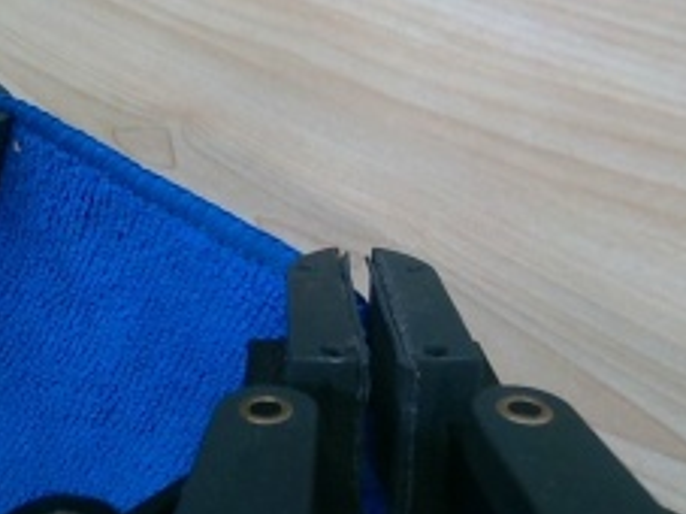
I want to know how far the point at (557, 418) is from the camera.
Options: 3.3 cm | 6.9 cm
6.9 cm
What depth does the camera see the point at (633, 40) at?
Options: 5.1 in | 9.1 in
9.1 in
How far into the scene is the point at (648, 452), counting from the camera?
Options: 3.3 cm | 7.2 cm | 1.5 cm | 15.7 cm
15.7 cm
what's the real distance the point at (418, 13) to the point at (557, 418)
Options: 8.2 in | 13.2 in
8.2 in
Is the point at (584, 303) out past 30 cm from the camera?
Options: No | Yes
No
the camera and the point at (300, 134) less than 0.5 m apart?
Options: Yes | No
Yes
